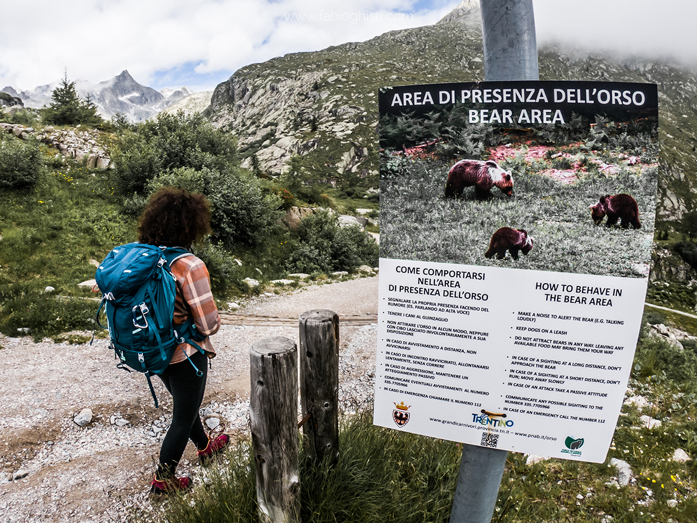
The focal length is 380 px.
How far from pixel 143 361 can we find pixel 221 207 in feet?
31.2

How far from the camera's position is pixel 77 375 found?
15.8ft

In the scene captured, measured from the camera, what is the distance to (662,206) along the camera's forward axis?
76.2 m

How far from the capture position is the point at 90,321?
6.20 meters

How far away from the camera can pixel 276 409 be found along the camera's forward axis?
5.82 feet

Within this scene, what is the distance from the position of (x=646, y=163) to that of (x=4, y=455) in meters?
5.05

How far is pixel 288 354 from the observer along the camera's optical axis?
1.77 meters

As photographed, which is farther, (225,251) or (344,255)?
(344,255)

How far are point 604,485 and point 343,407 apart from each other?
261 cm

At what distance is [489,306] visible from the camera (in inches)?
62.2

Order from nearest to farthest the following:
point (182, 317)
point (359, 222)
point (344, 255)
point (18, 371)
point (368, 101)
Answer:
1. point (182, 317)
2. point (18, 371)
3. point (344, 255)
4. point (359, 222)
5. point (368, 101)

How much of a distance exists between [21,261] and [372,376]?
7.64 meters

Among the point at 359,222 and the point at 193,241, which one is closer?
the point at 193,241

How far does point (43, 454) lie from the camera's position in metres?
3.46

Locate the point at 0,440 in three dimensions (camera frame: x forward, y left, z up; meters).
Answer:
(3.56, 3.28, -1.68)

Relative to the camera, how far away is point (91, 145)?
662 inches

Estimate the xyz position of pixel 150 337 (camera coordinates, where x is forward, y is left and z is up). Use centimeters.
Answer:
(230, 121, -46)

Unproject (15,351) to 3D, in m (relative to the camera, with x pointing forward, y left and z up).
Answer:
(5.34, 4.70, -1.27)

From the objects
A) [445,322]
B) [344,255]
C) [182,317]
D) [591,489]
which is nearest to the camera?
[445,322]

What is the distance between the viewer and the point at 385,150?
162 cm

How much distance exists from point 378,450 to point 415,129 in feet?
6.64

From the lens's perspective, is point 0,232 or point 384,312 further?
point 0,232

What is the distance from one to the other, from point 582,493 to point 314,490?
8.25ft
